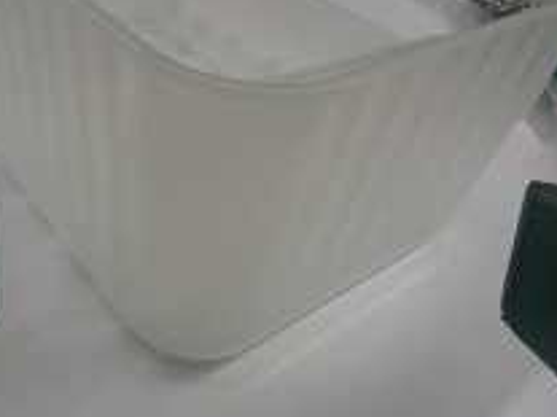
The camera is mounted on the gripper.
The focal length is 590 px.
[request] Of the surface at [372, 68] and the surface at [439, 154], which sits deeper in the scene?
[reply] the surface at [439, 154]
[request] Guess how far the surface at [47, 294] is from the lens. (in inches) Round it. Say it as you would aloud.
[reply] six inches
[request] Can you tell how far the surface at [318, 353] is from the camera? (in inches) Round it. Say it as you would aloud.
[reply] seven inches
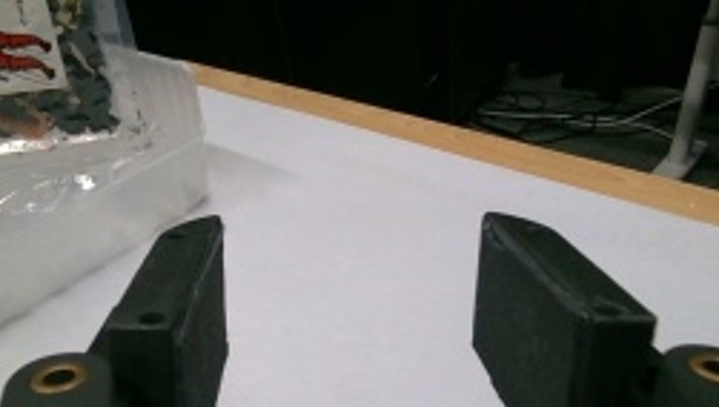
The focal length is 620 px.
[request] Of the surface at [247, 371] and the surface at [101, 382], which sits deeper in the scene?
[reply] the surface at [247, 371]
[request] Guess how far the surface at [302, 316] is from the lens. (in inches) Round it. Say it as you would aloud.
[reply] thirteen inches
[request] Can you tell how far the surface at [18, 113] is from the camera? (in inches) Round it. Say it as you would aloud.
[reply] fourteen inches
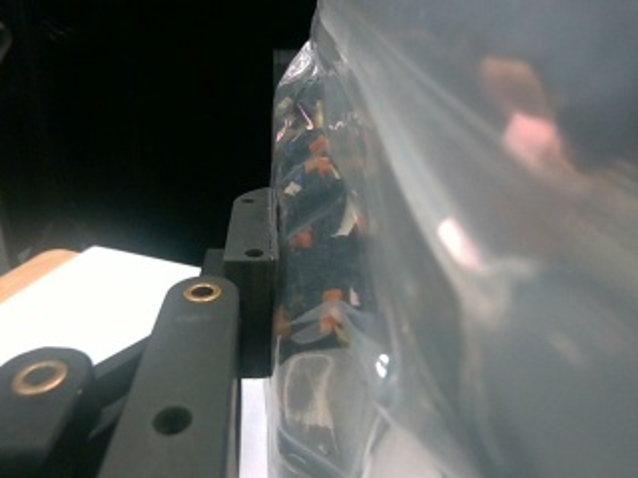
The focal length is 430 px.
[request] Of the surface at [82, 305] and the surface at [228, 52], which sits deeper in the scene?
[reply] the surface at [228, 52]
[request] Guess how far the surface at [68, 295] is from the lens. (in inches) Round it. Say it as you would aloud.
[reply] nineteen inches
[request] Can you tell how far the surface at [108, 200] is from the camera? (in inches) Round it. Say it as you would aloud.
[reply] fifty-three inches
